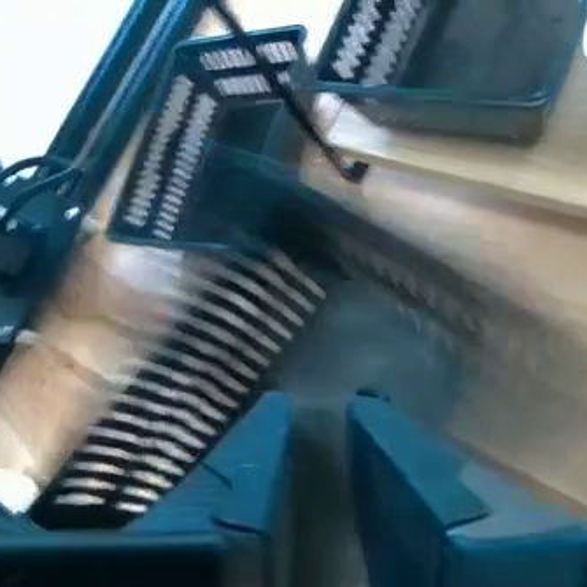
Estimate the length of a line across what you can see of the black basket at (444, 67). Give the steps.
True size ≈ 13.5 cm
Edge pixels: (318, 71), (568, 71)
Apparent size = 568 - 318 = 250 px
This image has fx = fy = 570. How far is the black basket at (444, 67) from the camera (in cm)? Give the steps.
Distance from the camera = focal length · true size / apparent size = 570 · 13.5 / 250 = 30.8 cm
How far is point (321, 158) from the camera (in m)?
0.383
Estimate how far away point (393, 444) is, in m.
0.081
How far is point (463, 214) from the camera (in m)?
0.326
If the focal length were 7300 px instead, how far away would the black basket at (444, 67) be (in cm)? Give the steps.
Distance from the camera = focal length · true size / apparent size = 7300 · 13.5 / 250 = 394.2 cm
